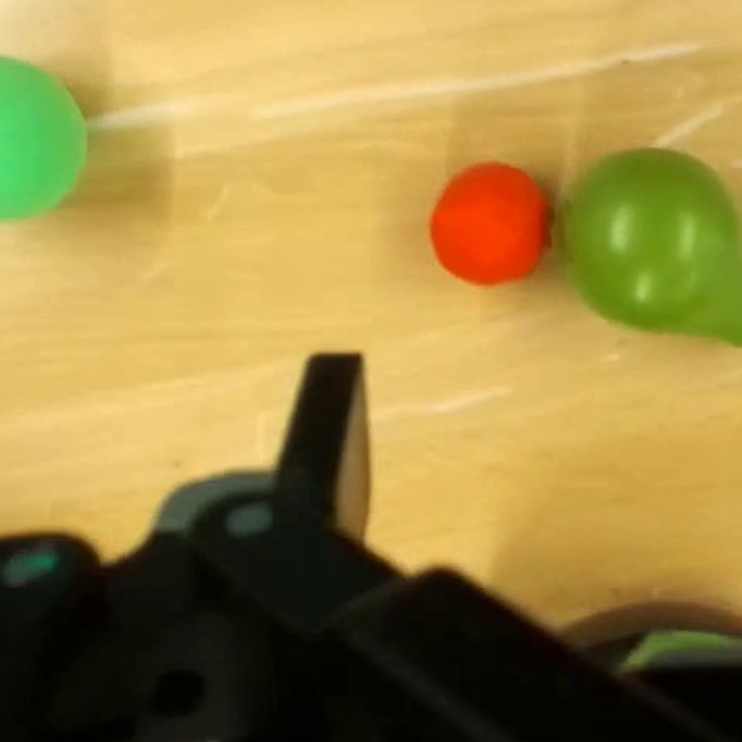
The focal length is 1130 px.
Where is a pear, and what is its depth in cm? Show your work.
Position in the image: (659, 247)
Opposite edges: (602, 160), (713, 338)
Apparent span = sqrt((713 - 602)**2 + (338 - 160)**2) = 210 px
Physical span ~ 7.6 cm
Distance = focal length * physical span / apparent span = 1130 * 7.6 / 210 = 40.9 cm
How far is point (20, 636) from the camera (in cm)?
9.2
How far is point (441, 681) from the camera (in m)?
0.082
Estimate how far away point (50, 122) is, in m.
0.403
